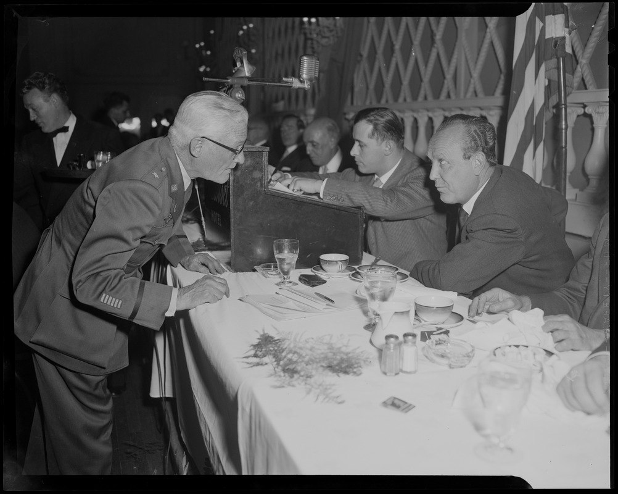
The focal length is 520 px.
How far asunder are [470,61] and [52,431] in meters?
4.34

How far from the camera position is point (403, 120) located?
5711mm

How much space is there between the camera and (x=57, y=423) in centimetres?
193

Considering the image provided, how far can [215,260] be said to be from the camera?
2.29 meters

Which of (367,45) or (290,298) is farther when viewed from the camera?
(367,45)

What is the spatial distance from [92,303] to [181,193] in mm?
499

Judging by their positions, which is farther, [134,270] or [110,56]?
[110,56]

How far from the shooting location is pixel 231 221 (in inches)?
87.8

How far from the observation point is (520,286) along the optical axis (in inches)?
90.7

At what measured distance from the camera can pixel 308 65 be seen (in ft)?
8.11

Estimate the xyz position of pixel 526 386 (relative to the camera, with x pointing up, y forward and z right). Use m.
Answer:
(-0.26, 0.96, 0.40)

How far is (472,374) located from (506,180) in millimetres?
1208

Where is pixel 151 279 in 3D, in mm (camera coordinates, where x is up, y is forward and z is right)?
(-195, 3160, -949)

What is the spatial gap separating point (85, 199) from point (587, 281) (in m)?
1.78

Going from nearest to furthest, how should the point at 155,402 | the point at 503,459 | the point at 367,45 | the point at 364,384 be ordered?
the point at 503,459, the point at 364,384, the point at 155,402, the point at 367,45

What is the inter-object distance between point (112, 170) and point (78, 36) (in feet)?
28.8

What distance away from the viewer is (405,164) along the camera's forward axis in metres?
3.07

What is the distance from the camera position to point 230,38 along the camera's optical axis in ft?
28.5

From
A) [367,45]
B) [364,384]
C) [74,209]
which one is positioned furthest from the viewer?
[367,45]

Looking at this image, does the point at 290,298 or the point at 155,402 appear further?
the point at 155,402

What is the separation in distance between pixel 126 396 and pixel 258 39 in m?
7.33

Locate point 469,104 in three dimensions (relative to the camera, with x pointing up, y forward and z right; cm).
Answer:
(121, 444, 136)

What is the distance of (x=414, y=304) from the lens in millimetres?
1645
